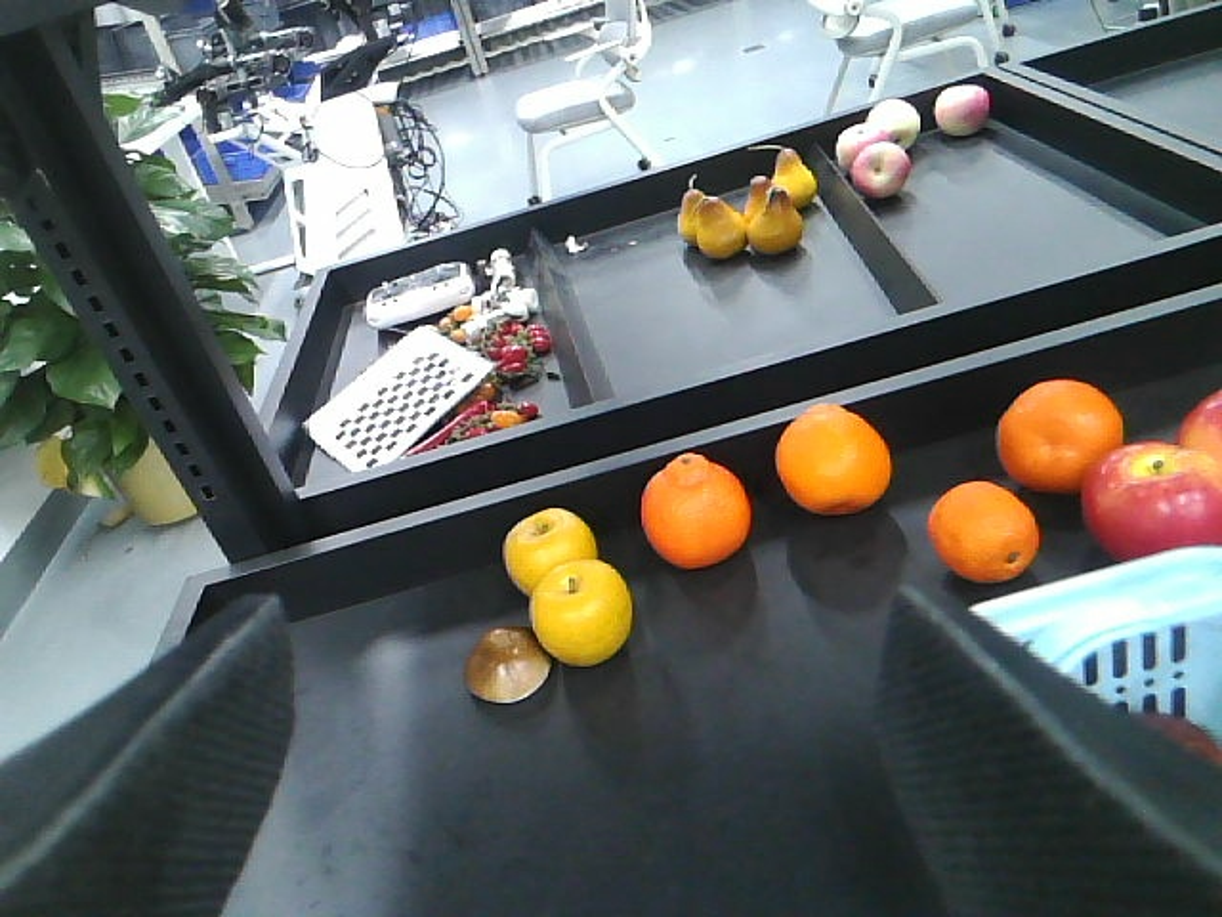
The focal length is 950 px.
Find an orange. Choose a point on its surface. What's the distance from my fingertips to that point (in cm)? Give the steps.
Where the fingertips would meet: at (592, 655), depth: about 12.0 cm
Orange: at (1062, 425), depth: about 73.5 cm
Ahead = object depth - fingertip depth = 73.5 - 12.0 = 61.5 cm
Right of the fingertips: about 36.2 cm
Down from the fingertips: about -2.5 cm
Distance = sqrt(ahead^2 + right^2 + down^2) = sqrt(61.5^2 + 36.2^2 + (-2.5)^2) = 71.4 cm
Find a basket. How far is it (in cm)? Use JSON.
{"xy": [1131, 629], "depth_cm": 48.8}
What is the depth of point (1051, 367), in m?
0.85
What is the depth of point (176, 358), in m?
0.82
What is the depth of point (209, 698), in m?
0.10
